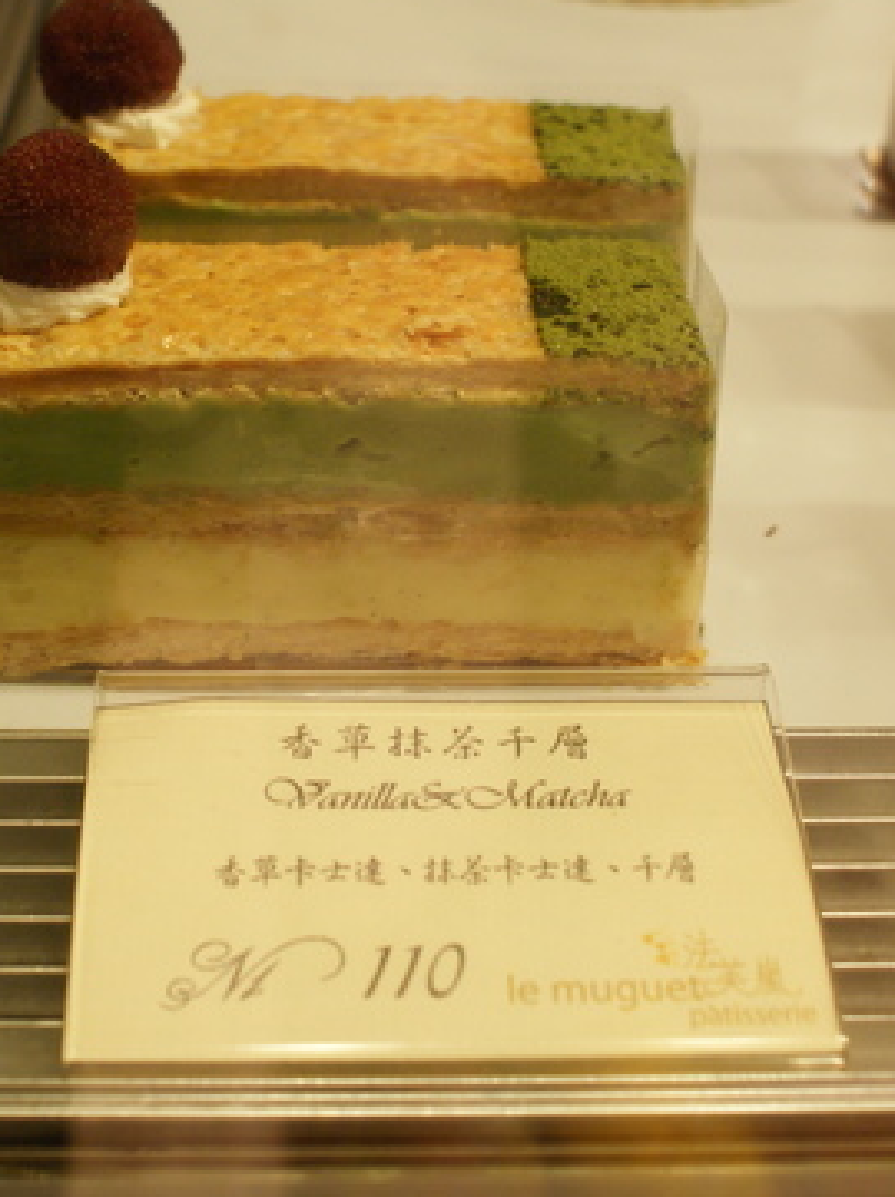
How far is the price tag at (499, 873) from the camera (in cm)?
25.8
